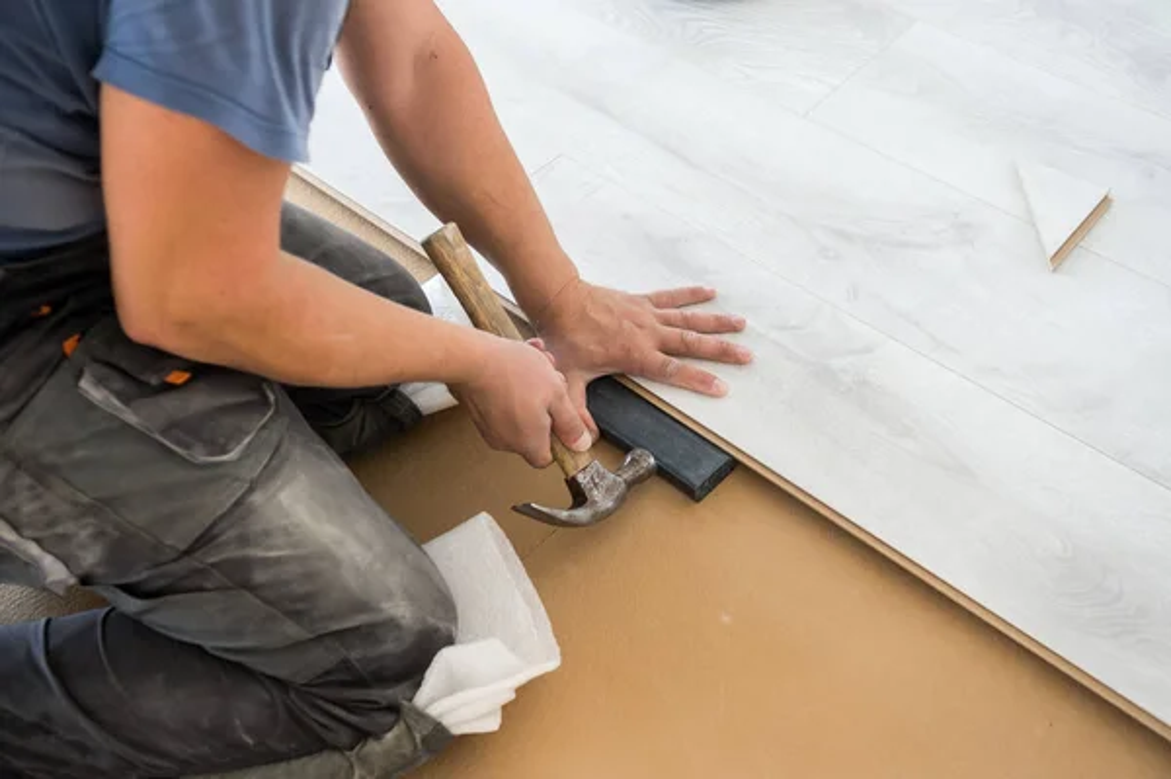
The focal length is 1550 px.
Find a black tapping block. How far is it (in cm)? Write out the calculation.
Location: (658, 438)
Opposite edges: (590, 389), (721, 481)
Apparent span = sqrt((721 - 590)**2 + (481 - 389)**2) = 160 px
Actual span ~ 15.0 cm
Distance = focal length * actual span / apparent span = 1550 * 15.0 / 160 = 145.3 cm
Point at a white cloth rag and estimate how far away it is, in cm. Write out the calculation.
Location: (484, 629)
Opposite edges: (479, 731), (490, 518)
Apparent span = sqrt((490 - 479)**2 + (731 - 518)**2) = 213 px
Actual span ~ 17.9 cm
Distance = focal length * actual span / apparent span = 1550 * 17.9 / 213 = 130.3 cm
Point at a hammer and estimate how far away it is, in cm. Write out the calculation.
Location: (572, 463)
Opposite edges: (436, 233), (607, 514)
Apparent span = sqrt((607 - 436)**2 + (514 - 233)**2) = 329 px
Actual span ~ 28.9 cm
Distance = focal length * actual span / apparent span = 1550 * 28.9 / 329 = 136.2 cm
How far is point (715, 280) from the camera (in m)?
1.60
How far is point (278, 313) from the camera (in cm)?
107.3
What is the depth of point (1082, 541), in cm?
137.9
